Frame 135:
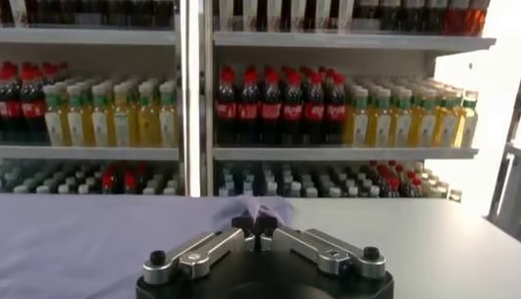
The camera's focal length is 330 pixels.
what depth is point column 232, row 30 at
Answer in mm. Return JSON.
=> {"estimate_mm": 1002}
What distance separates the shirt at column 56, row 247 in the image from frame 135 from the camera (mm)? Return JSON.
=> {"estimate_mm": 383}
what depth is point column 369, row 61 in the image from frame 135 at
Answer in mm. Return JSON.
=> {"estimate_mm": 1372}
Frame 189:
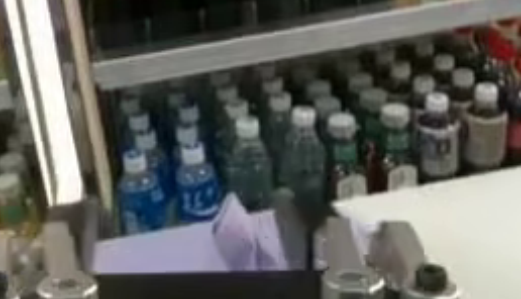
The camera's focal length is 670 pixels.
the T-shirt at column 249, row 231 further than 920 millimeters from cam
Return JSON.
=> {"estimate": false}
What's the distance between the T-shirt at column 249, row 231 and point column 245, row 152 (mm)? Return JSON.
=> {"estimate_mm": 585}
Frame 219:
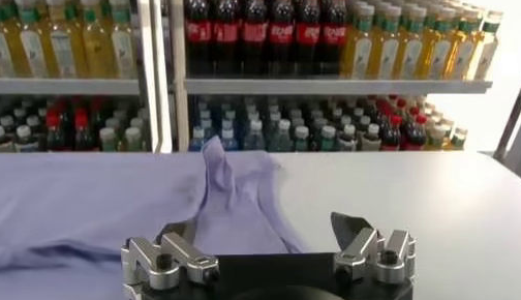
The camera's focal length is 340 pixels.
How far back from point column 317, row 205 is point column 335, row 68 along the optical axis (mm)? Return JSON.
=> {"estimate_mm": 612}
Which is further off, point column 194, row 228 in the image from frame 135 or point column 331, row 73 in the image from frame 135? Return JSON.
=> {"estimate": "point column 331, row 73 in the image from frame 135"}
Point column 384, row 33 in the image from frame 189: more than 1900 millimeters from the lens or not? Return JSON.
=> {"estimate": false}
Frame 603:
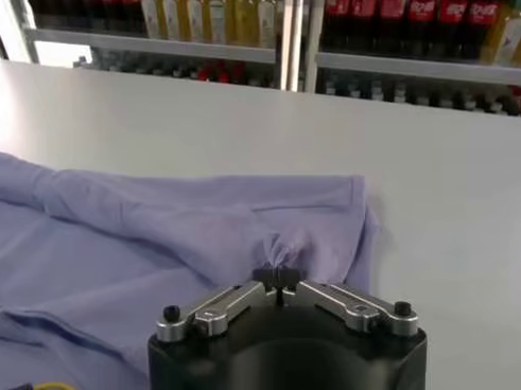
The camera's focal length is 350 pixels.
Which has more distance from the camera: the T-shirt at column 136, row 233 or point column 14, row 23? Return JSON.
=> {"estimate": "point column 14, row 23"}
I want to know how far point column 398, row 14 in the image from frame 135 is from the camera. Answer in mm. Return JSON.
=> {"estimate_mm": 1037}
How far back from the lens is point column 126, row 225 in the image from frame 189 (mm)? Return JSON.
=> {"estimate_mm": 960}
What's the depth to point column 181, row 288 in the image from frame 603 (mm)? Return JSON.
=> {"estimate_mm": 257}
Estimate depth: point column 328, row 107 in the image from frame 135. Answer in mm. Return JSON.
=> {"estimate_mm": 1053}
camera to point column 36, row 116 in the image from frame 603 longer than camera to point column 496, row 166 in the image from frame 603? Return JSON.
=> {"estimate": true}
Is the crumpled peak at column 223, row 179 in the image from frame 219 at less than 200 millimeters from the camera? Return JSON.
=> {"estimate": false}
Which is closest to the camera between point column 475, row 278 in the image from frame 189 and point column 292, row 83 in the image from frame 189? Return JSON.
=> {"estimate": "point column 475, row 278 in the image from frame 189"}
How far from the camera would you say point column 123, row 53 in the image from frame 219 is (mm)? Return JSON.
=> {"estimate_mm": 857}
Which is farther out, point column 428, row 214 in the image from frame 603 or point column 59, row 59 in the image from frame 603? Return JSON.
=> {"estimate": "point column 59, row 59 in the image from frame 603"}
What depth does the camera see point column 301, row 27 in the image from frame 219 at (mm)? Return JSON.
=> {"estimate_mm": 881}
